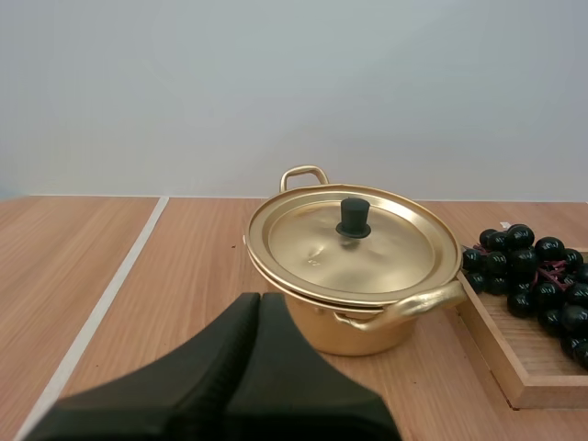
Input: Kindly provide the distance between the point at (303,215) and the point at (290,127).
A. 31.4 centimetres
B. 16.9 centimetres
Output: B
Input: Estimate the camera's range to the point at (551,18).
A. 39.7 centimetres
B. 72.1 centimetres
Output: A
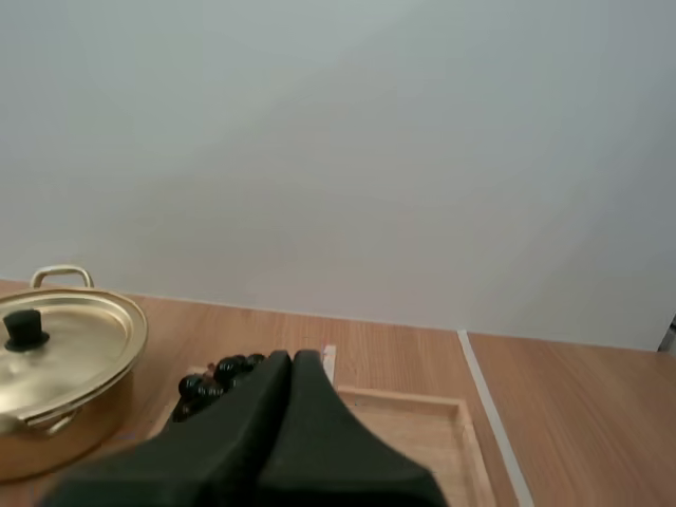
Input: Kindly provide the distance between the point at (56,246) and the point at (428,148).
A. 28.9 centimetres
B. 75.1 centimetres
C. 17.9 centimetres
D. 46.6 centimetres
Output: D
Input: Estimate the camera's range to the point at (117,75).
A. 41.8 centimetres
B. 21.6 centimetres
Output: A
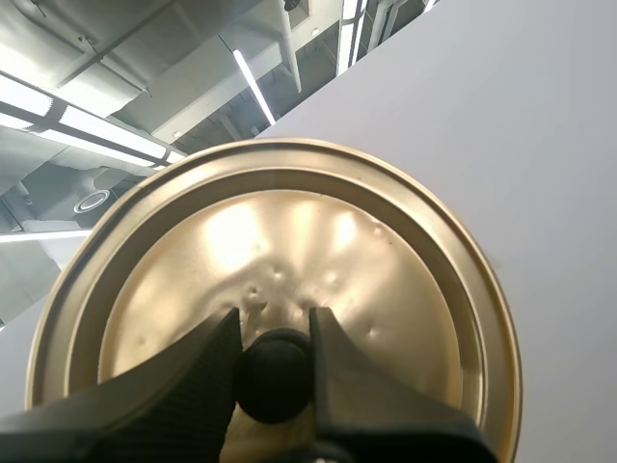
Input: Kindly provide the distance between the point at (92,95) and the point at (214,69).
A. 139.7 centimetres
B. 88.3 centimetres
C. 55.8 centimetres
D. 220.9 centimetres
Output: B
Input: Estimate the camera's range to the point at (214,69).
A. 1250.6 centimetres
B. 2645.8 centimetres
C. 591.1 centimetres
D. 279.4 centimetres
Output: D
